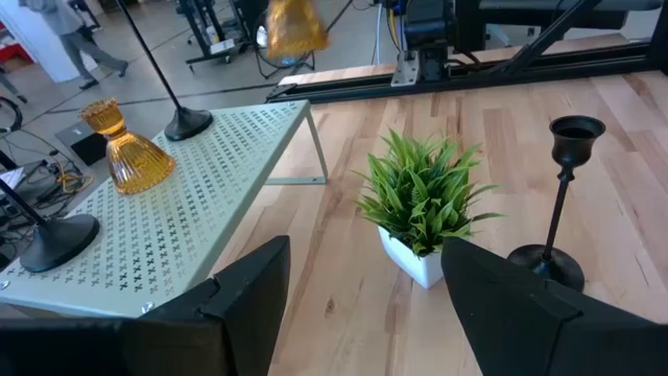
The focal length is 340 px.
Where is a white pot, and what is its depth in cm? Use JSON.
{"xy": [423, 269], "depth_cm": 31.8}
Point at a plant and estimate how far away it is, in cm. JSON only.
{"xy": [421, 186], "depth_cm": 27.4}
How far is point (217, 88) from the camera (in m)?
3.446
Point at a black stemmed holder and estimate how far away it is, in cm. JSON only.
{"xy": [576, 130], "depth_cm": 23.7}
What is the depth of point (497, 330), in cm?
7.7
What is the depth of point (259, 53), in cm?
354.5
